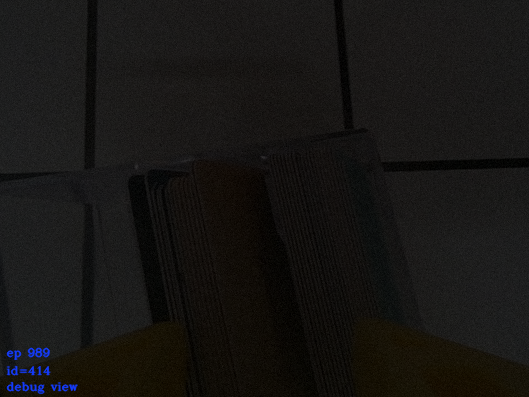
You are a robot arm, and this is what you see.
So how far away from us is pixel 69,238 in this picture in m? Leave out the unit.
0.160
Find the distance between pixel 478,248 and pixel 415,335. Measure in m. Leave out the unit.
0.109
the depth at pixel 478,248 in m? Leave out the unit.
0.175
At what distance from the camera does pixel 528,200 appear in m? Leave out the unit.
0.179
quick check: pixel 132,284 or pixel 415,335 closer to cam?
pixel 415,335
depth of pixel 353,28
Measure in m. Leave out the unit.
0.181
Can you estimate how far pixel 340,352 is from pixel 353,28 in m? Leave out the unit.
0.133
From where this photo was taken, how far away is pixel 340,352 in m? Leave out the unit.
0.103
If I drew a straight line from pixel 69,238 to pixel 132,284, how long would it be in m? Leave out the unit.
0.028
